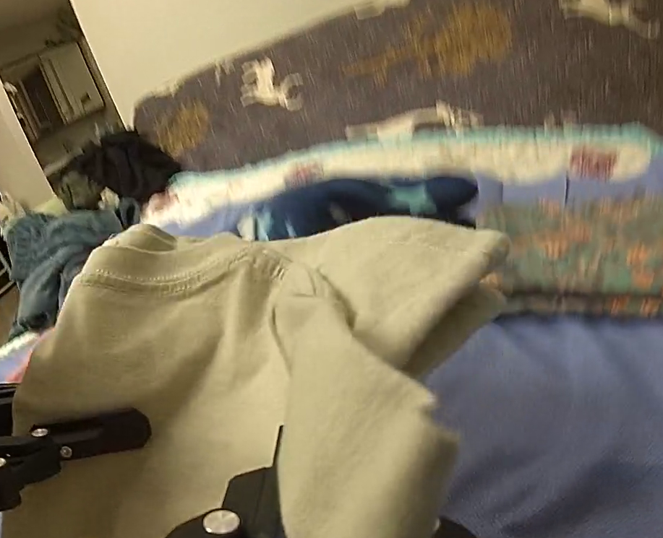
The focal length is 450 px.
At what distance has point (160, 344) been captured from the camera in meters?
0.19

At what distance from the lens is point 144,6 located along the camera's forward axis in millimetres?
1499

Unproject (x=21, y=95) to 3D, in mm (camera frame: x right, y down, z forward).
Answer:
(-2717, -1655, 3046)

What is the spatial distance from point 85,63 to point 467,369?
444.1 centimetres

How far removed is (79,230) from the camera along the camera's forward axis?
1.04 metres

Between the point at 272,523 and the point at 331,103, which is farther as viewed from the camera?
the point at 331,103

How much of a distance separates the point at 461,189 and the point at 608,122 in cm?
53.7

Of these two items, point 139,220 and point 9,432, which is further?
point 139,220

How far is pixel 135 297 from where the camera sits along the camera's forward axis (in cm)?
19.7

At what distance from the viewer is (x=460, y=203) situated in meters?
0.47

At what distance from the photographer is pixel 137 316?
0.20 meters

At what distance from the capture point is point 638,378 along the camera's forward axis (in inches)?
7.96

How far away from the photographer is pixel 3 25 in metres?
2.54

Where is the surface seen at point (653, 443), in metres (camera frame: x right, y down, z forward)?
(0.161, 0.080, 0.164)

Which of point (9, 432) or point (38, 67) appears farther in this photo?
point (38, 67)

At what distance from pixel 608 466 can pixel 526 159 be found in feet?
2.14

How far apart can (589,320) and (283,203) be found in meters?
0.33

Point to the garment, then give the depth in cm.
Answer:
(210, 357), 19.0 cm
